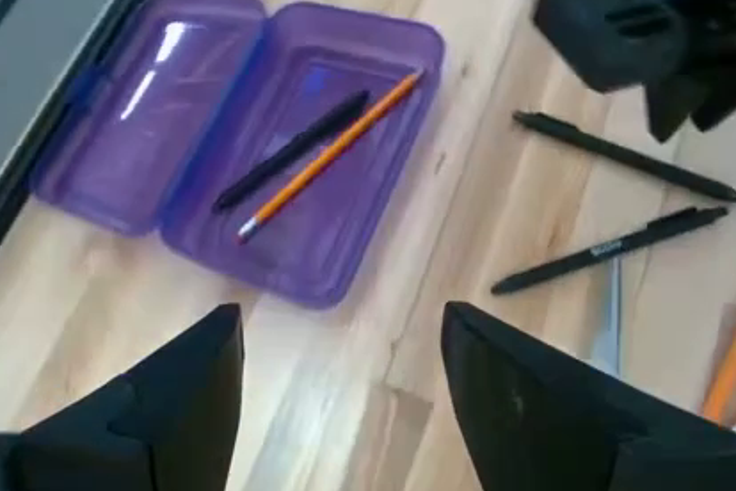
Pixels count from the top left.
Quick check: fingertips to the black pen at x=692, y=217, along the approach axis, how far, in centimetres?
Approx. 22.9 centimetres.
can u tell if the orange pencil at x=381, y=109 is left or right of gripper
Right, I think.
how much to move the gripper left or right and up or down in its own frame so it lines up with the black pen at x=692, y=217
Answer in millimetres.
You'd move 228 millimetres to the right and 55 millimetres down.
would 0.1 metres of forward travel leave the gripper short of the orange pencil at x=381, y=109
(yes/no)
yes
